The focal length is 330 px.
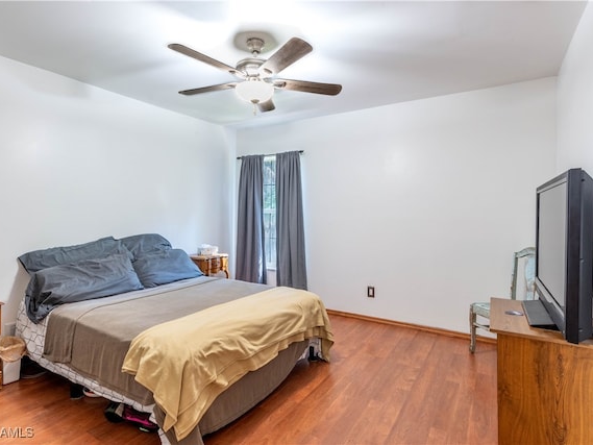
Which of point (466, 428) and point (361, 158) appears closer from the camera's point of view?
point (466, 428)

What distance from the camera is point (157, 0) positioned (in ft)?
6.30

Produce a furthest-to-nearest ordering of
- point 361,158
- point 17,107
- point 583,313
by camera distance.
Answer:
1. point 361,158
2. point 17,107
3. point 583,313

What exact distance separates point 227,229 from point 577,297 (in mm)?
4213

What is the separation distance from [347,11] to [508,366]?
2.11 meters

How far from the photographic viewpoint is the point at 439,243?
11.7ft

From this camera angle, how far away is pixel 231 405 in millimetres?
1982

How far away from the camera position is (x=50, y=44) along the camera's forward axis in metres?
2.45

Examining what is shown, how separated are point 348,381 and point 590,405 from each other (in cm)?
149

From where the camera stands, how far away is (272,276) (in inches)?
188

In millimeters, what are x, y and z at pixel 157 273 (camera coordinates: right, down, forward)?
(-1351, 497, 3241)

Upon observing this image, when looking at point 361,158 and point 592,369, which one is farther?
point 361,158

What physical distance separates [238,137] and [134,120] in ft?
5.39

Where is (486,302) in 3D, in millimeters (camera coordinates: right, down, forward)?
(1848, 783, 3261)

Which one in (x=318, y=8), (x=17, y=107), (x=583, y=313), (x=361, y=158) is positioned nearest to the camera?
(x=583, y=313)

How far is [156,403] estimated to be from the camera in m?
1.68

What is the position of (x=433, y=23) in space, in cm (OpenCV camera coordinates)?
(88, -128, 215)

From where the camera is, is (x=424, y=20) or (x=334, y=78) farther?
(x=334, y=78)

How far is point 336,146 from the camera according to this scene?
4225 millimetres

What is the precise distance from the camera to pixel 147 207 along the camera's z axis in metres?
3.85

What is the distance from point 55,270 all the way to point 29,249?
1.49 feet

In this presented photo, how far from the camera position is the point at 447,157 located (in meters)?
3.52

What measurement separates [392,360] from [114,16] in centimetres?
330
